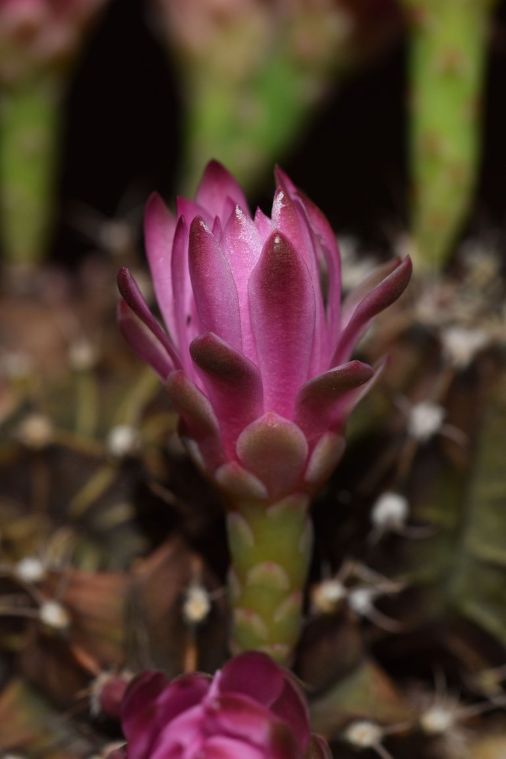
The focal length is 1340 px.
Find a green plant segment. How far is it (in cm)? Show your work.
Location: (269, 574)
Endpoints: (264, 650), (275, 503)
Size in the image = sqrt((275 - 264)^2 + (650 - 503)^2) = 147 px
Actual size: about 1.2 cm
Distance = focal length * actual size / size in the image = 1340 * 1.2 / 147 = 10.9 cm
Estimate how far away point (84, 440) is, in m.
0.141
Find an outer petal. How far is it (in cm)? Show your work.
Location: (307, 250)
Endpoints: (283, 189), (325, 368)
Size in the image = sqrt((325 - 283)^2 + (368 - 189)^2) = 184 px
Actual size: about 1.4 cm
Distance = focal length * actual size / size in the image = 1340 * 1.4 / 184 = 10.2 cm
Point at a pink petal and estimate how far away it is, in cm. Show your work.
Location: (282, 322)
Endpoints: (281, 234), (284, 416)
Size in the image = sqrt((284 - 281)^2 + (416 - 234)^2) = 182 px
Actual size: about 1.4 cm
Distance = focal length * actual size / size in the image = 1340 * 1.4 / 182 = 10.3 cm
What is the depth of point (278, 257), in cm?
9.9
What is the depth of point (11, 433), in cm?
14.4
